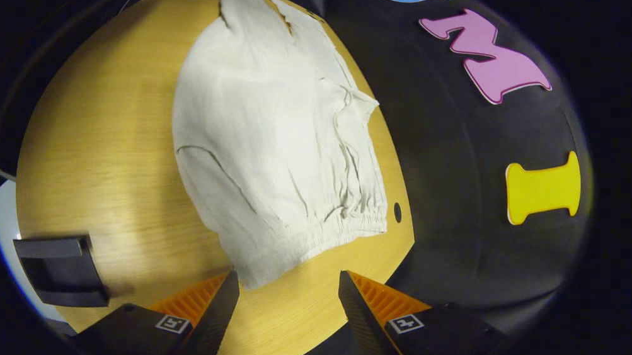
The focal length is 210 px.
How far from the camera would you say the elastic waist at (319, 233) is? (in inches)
I'd estimate 8.6 in.
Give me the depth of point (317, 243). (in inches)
Approximately 8.4 in.
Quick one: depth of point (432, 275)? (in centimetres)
Looks like 47.6 cm.
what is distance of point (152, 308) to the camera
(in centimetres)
Somewhere near 5.8 cm.
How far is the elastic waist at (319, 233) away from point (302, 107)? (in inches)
I'd say 7.4 in.
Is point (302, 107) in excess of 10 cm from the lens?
yes
